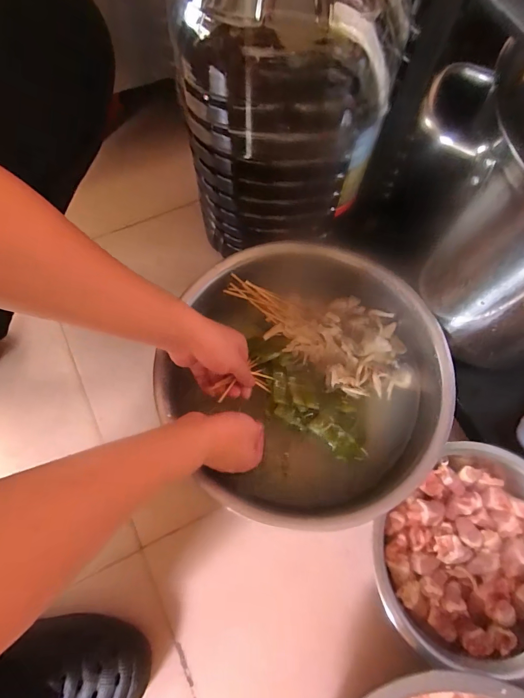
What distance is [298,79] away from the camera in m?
0.367

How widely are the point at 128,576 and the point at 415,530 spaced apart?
38.6 cm

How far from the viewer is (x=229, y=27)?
1.115ft

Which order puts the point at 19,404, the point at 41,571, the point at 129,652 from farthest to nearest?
the point at 19,404 > the point at 129,652 > the point at 41,571

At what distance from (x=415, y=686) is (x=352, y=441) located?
10.20 inches

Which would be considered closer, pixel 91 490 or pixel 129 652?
pixel 91 490

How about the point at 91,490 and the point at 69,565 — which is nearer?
the point at 69,565

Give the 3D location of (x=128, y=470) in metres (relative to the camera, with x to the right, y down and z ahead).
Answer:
(-0.107, 0.097, 0.312)

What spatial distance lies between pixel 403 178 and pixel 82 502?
0.614 m

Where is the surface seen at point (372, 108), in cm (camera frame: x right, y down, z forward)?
(11.4, -24.8, 40.1)

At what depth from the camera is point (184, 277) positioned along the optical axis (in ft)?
2.233

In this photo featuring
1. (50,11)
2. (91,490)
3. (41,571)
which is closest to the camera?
(41,571)

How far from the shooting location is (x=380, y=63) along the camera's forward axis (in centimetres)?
52.2

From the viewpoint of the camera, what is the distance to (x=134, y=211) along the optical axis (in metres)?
0.638

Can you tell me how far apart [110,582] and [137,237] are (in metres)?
0.516

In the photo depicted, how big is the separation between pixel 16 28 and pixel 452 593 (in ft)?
2.596

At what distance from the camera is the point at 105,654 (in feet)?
1.469

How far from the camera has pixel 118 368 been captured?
2.161 ft

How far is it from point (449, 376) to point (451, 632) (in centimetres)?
31.2

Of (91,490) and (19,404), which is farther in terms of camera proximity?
(19,404)

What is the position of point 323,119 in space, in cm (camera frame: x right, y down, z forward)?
(6.3, -23.4, 39.7)

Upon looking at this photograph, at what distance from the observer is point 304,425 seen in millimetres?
530

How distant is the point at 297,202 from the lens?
514mm
